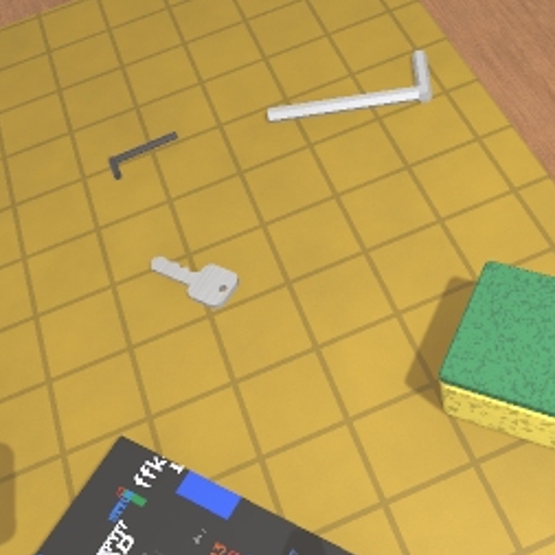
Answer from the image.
Operator: Find the depth of the surface at column 29, row 525.
Robot: Approx. 32.3 cm
Operator: Find the depth of the hex key located at column 363, row 99.
Robot: Approx. 41.3 cm
Operator: Find the depth of the surface at column 323, row 196.
Robot: Approx. 38.9 cm
